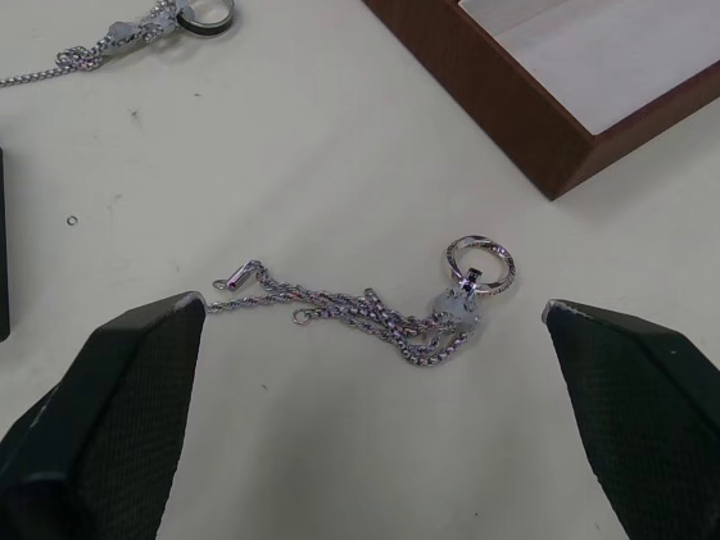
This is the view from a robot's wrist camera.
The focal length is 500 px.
Estimate the real-world distance between the surface at [134, 222] and the surface at [420, 243]. Give it in metres. Digits only.
0.085
Please report the distance between the lens and the surface at [72, 372]. Give it in metres. Digits only.
0.064
the surface at [194, 353] further from lens than the surface at [134, 222]
True or false?
false
Find out if the surface at [90, 168] is farther than 0.37 metres from the camera
True or false?
false
What's the depth to the surface at [91, 190] in metres? Digits only.
0.149
